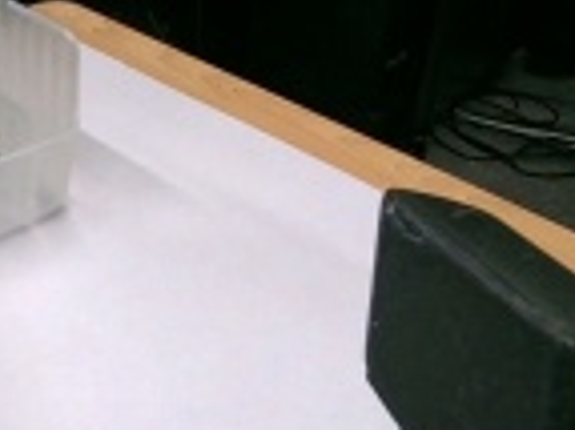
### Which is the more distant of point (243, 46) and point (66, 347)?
Point (243, 46)

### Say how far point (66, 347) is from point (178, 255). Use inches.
3 in

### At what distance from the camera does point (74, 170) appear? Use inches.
19 in

